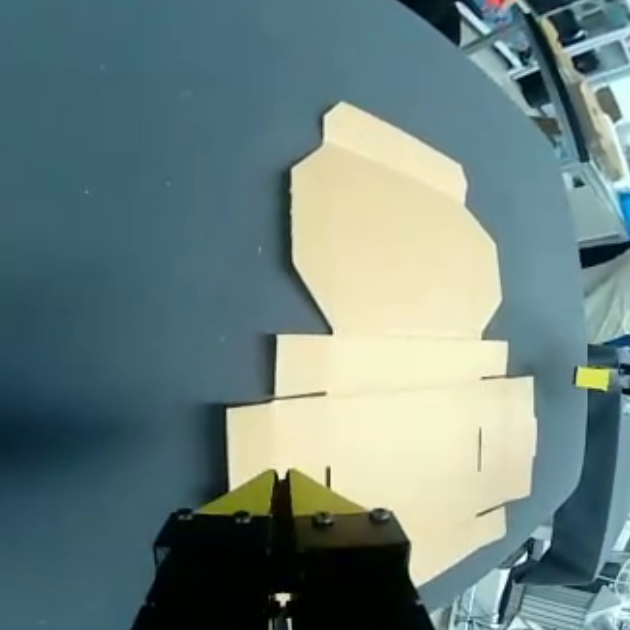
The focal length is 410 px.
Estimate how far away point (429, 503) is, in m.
0.31
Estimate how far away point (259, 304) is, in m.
0.23
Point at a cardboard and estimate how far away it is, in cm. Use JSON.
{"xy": [312, 364], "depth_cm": 25.2}
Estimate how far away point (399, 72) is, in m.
0.35
